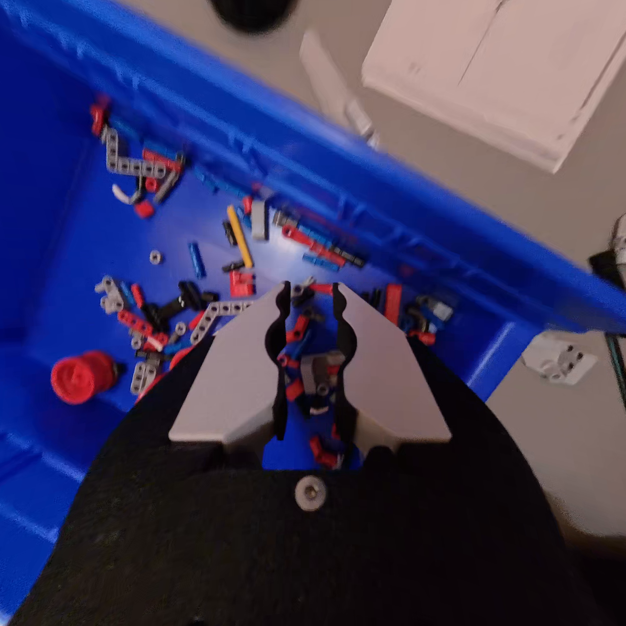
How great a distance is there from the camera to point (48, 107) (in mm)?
148

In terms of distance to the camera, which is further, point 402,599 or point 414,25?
point 414,25

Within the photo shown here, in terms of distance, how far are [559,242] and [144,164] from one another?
0.854 feet

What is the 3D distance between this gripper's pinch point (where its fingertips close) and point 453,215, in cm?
9.2

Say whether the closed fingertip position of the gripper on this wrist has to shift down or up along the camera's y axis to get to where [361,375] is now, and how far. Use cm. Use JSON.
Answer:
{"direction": "down", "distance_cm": 3.4}

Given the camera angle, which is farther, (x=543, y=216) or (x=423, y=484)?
(x=543, y=216)

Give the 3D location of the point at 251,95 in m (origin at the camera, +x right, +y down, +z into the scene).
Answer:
(-0.016, -0.057, 0.069)

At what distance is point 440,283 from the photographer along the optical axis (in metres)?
0.126

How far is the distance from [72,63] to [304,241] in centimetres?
12.8

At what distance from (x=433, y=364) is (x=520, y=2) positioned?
207mm

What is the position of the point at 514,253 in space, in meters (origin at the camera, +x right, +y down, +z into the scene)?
(0.054, -0.016, 0.070)

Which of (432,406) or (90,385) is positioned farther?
(90,385)

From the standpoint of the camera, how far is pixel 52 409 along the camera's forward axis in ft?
0.570

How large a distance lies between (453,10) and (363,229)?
146 millimetres

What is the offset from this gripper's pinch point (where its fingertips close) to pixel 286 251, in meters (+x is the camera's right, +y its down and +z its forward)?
(-0.018, -0.026, 0.019)

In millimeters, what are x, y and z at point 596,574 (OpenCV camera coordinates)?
(198, 182, 183)

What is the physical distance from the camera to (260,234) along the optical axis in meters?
0.164

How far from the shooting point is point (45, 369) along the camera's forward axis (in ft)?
0.643

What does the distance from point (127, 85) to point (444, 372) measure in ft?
0.517

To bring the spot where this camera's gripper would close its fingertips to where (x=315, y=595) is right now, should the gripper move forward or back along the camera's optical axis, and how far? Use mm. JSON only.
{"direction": "back", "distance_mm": 114}

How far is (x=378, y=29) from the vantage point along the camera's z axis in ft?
0.496

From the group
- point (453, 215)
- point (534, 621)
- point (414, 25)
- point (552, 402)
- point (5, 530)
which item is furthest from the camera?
point (552, 402)

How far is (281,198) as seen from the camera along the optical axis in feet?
0.436

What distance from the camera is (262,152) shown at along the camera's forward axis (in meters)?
0.096

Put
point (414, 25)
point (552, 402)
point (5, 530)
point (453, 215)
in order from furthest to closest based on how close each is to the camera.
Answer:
point (552, 402), point (414, 25), point (5, 530), point (453, 215)

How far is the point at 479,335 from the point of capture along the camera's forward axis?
5.22 inches

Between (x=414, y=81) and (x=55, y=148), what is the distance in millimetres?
219
